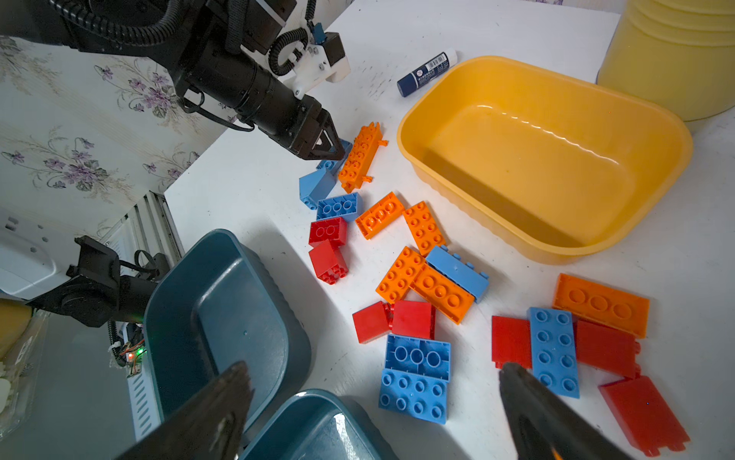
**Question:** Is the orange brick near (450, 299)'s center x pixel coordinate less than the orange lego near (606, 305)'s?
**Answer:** yes

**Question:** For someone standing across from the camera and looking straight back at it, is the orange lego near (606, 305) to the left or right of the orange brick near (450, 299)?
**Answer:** left

